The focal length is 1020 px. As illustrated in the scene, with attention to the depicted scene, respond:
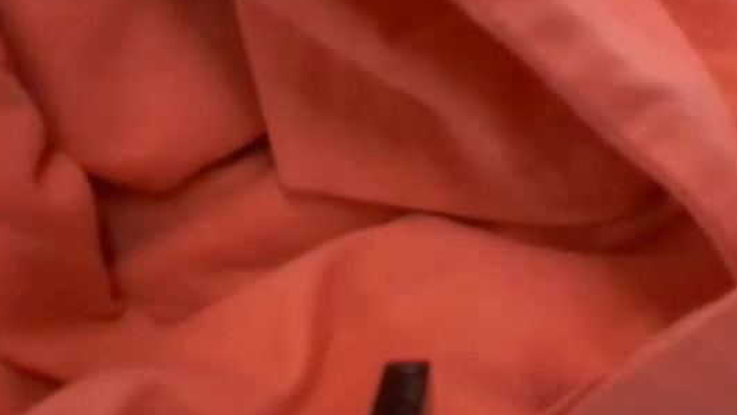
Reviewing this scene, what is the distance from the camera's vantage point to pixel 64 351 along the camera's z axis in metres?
0.191

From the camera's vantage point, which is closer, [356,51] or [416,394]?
[416,394]

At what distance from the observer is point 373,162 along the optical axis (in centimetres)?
19.0

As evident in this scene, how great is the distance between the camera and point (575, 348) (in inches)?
7.12

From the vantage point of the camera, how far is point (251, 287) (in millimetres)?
192

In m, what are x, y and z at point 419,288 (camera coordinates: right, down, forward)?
(0.009, 0.015, 0.186)

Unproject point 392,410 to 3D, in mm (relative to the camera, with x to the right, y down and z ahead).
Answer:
(3, 27, 137)

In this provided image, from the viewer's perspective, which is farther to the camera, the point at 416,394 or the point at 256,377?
the point at 256,377

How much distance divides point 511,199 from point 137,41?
7.1 cm

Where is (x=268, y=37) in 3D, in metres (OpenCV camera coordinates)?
(-0.017, -0.029, 0.181)

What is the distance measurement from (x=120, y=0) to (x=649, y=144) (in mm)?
93

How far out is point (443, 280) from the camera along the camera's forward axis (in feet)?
0.610

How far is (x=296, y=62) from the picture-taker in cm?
18.4

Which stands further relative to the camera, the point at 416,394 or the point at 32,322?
the point at 32,322

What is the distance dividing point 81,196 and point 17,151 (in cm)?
1.3

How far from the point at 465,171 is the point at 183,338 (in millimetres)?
59

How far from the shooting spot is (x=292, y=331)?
0.182m

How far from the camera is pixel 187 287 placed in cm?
19.6

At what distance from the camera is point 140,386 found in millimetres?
167

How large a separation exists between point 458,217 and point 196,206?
0.049m

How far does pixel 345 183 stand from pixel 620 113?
0.198 feet
